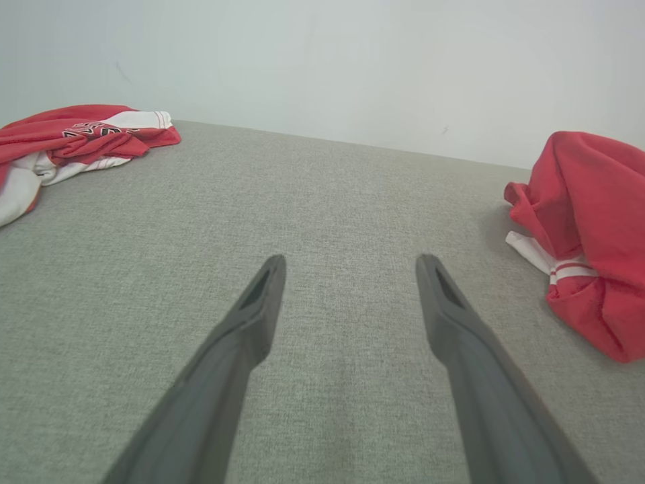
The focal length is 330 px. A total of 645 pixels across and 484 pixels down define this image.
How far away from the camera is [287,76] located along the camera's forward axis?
0.589 metres

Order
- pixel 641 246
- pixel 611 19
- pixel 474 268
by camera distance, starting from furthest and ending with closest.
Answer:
pixel 611 19 → pixel 474 268 → pixel 641 246

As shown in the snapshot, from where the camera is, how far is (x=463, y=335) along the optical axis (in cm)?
7.1

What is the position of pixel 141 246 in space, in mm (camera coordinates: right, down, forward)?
(-126, 3, 234)

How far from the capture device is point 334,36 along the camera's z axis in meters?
0.553

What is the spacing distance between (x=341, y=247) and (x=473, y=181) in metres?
0.228

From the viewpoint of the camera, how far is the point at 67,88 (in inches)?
23.67

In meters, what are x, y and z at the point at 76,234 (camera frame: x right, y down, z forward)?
(-0.175, -0.005, 0.239)

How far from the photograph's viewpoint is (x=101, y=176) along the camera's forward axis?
0.997 ft

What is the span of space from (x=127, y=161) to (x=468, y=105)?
1.883 ft

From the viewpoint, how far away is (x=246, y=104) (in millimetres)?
615

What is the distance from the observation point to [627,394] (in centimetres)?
17.9

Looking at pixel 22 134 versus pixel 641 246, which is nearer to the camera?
pixel 641 246

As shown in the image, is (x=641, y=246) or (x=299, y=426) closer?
(x=299, y=426)

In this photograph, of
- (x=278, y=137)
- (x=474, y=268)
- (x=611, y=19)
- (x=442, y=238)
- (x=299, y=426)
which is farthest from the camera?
(x=611, y=19)

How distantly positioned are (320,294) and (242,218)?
98mm

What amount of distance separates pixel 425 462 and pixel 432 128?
0.608 metres

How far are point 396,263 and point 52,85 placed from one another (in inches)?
27.94

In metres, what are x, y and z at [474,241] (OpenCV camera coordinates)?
(0.133, 0.000, 0.272)

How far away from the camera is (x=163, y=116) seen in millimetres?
410

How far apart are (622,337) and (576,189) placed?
0.332 ft

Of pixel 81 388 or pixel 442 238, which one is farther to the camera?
pixel 442 238

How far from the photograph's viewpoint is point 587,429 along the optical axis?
0.535 ft
